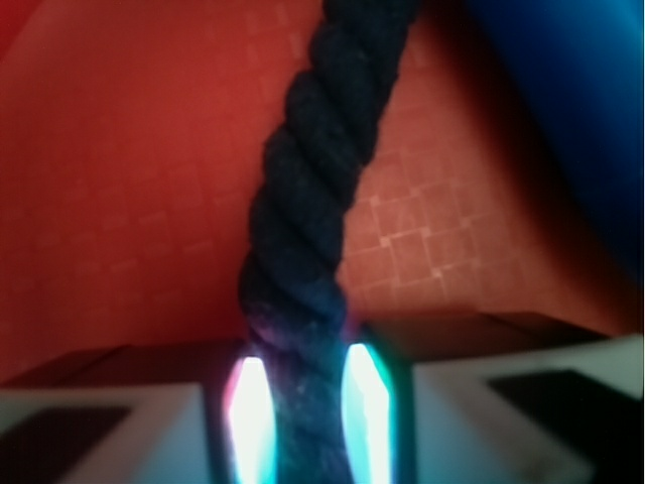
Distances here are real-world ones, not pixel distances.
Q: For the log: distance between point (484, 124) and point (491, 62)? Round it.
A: 2 centimeters
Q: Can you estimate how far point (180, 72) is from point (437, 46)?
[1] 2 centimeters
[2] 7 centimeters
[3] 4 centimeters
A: [2] 7 centimeters
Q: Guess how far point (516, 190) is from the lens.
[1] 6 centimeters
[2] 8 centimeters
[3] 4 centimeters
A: [2] 8 centimeters
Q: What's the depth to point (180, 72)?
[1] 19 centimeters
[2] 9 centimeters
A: [2] 9 centimeters
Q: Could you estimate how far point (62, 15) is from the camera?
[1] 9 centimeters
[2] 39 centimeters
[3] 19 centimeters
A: [1] 9 centimeters
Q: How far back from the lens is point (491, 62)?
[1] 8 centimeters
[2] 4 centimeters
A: [1] 8 centimeters
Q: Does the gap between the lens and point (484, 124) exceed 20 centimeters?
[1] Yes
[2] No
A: [2] No
